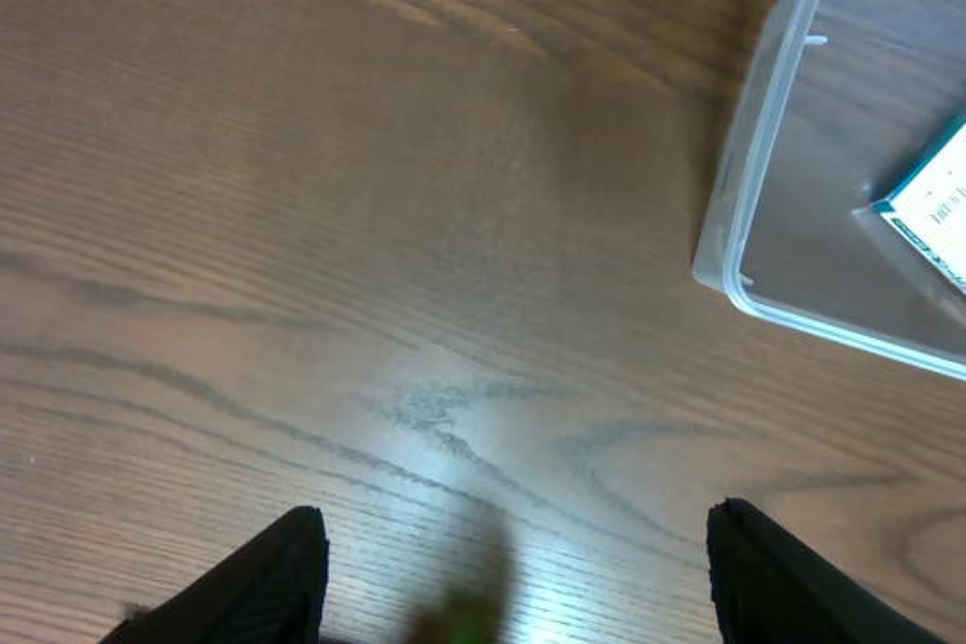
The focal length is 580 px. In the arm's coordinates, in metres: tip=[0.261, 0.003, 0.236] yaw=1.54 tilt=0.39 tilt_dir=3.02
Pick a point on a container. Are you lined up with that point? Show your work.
Container: at (872, 68)
Going straight down, the gripper lands at: (522, 350)
Error right in the image ≈ 0.199 m
Error up in the image ≈ 0.164 m
Image right, in the arm's axes = (cos(yaw), sin(yaw)) = (cos(1.54), sin(1.54)) = (0.031, 1.000)
Image up, in the arm's axes = (-sin(yaw), cos(yaw)) = (-1.000, 0.031)
Move = error right * image right + error up * image up = 0.199 * (0.031, 1.000) + 0.164 * (-1.000, 0.031) = (-0.158, 0.204) m
Target = tip + move = (0.261, 0.003) + (-0.158, 0.204) = (0.103, 0.207) m
Distance to move = sqrt((-0.158)^2 + 0.204^2) = 0.258 m
Lined up (within 0.02 m)? 0.258 >= 0.02, so no
